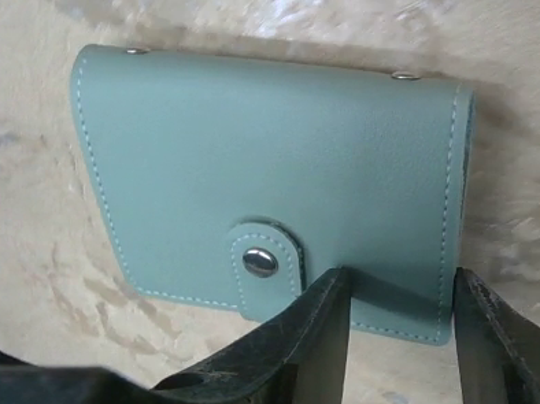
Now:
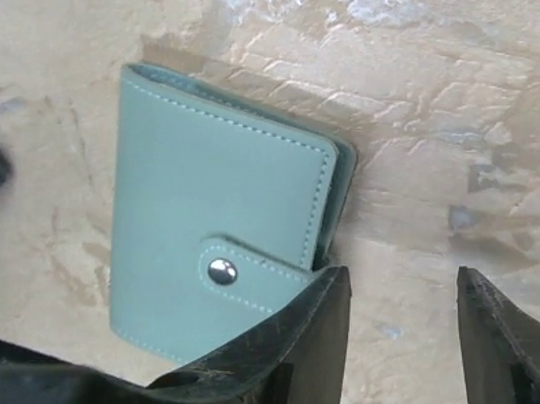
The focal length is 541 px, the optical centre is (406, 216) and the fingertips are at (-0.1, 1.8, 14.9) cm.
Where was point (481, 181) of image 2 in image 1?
[504, 273]
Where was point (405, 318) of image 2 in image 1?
[413, 390]
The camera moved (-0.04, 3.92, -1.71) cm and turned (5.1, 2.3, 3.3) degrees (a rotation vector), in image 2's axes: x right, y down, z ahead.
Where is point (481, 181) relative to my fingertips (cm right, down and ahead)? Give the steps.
Match in image 1: (504, 273)
Lens distortion: small
Without the rotation = (504, 273) rotated by (-5.1, -2.3, -3.3) degrees = (487, 317)
Shift in y = 317 - 181 = 136 px
Pixels from centre = 317 - 216 = 101 px
Depth = (focal length * move down - pixels from centre * move ahead) / shift = (541 * 3.92 - 101 * (-1.71)) / 136 = (2120.72 - (-172.71)) / 136 = 2293.43 / 136 = 16.9 cm
Right of the camera = (x - centre x) * depth / focal length = (481 - 406) * 16.9 / 541 = 2.3 cm
Down from the camera = (y - centre y) * depth / focal length = (181 - 216) * 16.9 / 541 = -1.1 cm
From the fingertips = (right, down, depth) - fingertips = (2.3, -1.1, 16.9) - (-0.1, 1.8, 14.9) = (2.4, -2.9, 2.0) cm
Would closing now pinch that exact spot? no
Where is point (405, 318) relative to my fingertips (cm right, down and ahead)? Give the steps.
Match in image 1: (413, 390)
Lens distortion: small
Without the rotation = (413, 390) rotated by (-5.1, -2.3, -3.3) degrees = (403, 445)
Shift in y = 445 - 318 = 127 px
Pixels from centre = 445 - 216 = 229 px
Depth = (focal length * move down - pixels from centre * move ahead) / shift = (541 * 3.92 - 229 * (-1.71)) / 127 = (2120.72 - (-391.59)) / 127 = 2512.31 / 127 = 19.8 cm
Right of the camera = (x - centre x) * depth / focal length = (405 - 406) * 19.8 / 541 = 0.0 cm
Down from the camera = (y - centre y) * depth / focal length = (318 - 216) * 19.8 / 541 = 3.7 cm
From the fingertips = (right, down, depth) - fingertips = (0.0, 3.7, 19.8) - (-0.1, 1.8, 14.9) = (0.1, 1.9, 4.9) cm
Would closing now pinch that exact spot? no
